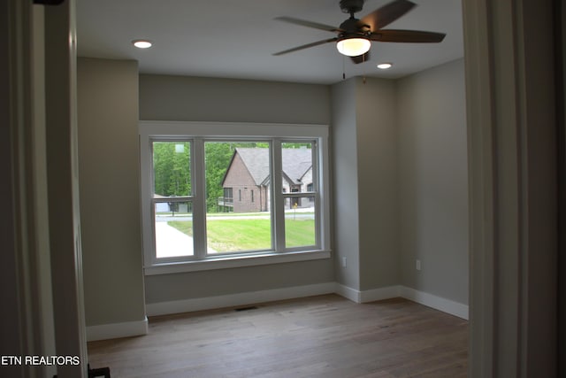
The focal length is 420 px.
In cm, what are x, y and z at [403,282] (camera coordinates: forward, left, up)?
(526, -151, -118)

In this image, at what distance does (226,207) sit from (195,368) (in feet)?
7.30

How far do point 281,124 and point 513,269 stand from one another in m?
4.62

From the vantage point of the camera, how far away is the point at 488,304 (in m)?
0.79

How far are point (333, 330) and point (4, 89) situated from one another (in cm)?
403

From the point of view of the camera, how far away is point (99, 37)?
3.39 metres

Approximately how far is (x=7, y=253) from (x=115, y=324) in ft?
13.0

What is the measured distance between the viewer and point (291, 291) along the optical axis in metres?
5.32

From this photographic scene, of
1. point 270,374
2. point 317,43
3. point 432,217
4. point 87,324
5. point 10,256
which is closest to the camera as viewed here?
point 10,256

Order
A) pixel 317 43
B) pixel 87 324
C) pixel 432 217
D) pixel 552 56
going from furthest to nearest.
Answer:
pixel 432 217 → pixel 87 324 → pixel 317 43 → pixel 552 56

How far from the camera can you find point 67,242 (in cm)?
63

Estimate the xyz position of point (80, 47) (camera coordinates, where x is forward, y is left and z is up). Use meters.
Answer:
(3.61, 1.75, 1.22)

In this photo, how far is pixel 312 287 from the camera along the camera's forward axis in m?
5.45

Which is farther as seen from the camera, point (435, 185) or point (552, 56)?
point (435, 185)

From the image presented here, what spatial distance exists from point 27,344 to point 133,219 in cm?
375

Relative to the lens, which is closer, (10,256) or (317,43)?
(10,256)

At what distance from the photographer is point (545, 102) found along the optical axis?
74 centimetres

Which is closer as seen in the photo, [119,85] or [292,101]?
[119,85]

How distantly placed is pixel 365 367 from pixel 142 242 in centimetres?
263

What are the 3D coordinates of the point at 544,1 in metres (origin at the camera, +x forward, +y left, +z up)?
(0.75, -0.47, 0.34)

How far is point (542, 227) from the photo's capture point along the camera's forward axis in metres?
0.74

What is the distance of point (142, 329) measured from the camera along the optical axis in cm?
414

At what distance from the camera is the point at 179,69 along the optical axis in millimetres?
4488
